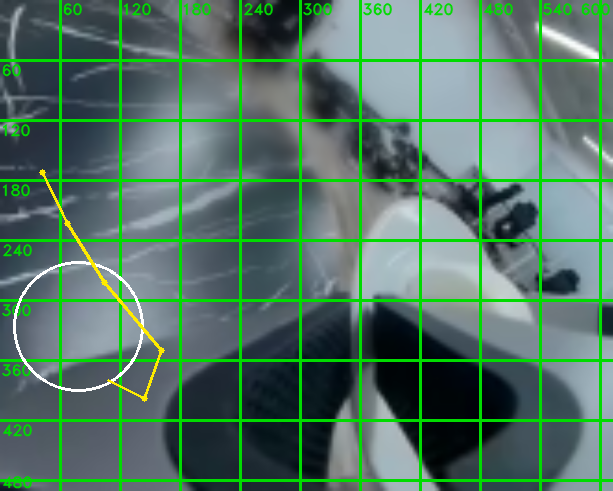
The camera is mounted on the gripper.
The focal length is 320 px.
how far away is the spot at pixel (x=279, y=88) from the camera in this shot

It's roughly 2.81 m from the lens.

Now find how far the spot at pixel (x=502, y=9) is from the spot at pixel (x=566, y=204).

It's about 4.11 m.

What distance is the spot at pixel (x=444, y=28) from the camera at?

The camera is 3.89 m from the spot at pixel (x=444, y=28).

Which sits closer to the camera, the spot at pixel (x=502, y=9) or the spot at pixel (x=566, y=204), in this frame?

It's the spot at pixel (x=502, y=9).

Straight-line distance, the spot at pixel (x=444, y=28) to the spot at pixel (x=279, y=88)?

3.19 m

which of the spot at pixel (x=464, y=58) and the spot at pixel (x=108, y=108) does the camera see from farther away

The spot at pixel (x=464, y=58) is deeper.

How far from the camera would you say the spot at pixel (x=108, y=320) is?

0.28 m or so.

